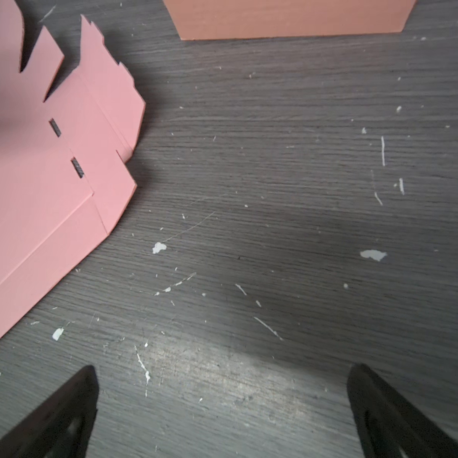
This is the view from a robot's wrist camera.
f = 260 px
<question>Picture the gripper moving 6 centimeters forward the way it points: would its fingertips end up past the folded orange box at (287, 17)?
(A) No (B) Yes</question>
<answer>(A) No</answer>
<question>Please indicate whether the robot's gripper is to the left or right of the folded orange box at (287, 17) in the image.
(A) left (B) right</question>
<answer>(A) left</answer>
